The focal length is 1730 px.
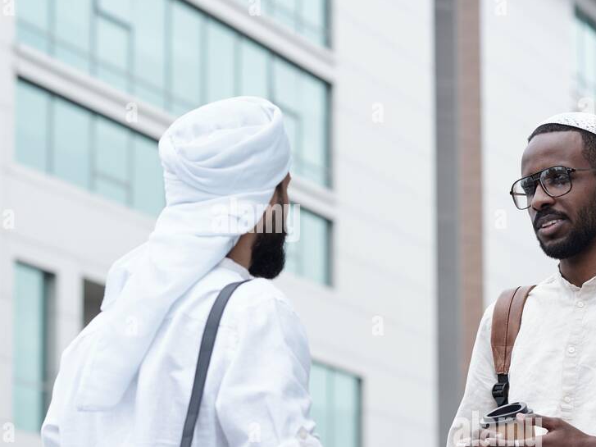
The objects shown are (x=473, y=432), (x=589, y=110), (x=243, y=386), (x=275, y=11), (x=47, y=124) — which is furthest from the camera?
(x=589, y=110)

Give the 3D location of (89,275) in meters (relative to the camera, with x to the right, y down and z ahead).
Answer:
(-3.65, 0.91, 30.28)

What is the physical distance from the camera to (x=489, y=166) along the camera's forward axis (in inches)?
1683

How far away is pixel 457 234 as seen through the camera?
4280cm

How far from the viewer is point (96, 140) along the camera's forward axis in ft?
101

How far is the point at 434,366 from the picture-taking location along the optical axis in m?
40.2

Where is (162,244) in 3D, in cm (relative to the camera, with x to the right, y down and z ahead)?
(-28, 4, 363)

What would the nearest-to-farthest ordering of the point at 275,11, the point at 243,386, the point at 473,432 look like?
the point at 243,386 → the point at 473,432 → the point at 275,11

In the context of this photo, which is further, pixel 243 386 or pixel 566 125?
pixel 566 125

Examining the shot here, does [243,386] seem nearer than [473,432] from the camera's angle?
Yes

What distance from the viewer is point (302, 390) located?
3376 millimetres

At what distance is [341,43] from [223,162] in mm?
34749

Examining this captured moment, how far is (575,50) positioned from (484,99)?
5.27m

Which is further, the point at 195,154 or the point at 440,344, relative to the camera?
the point at 440,344

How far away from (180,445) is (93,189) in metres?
27.4

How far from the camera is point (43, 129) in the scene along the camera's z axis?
1186 inches

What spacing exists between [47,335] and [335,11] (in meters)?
12.1

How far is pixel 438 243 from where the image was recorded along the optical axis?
42.9 m

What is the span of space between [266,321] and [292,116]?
3293 centimetres

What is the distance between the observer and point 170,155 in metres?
3.69

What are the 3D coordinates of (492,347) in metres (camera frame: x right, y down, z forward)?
(0.48, 0.31, 4.30)

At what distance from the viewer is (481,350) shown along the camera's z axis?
4320 mm

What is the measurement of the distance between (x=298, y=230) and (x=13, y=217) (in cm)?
808
